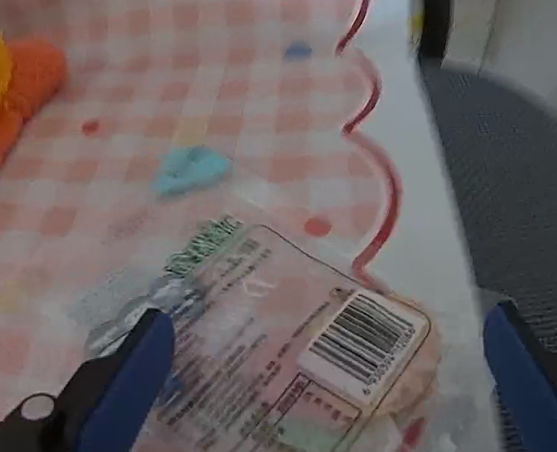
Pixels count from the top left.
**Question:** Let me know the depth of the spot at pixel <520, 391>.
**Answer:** 84 millimeters.

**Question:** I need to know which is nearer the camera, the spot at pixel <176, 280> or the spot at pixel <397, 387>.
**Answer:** The spot at pixel <397, 387>.

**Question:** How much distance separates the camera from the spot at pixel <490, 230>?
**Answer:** 147 millimeters.

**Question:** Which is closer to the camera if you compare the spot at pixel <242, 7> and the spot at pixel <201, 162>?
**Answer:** The spot at pixel <201, 162>.

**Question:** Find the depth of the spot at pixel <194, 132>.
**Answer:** 199 millimeters.

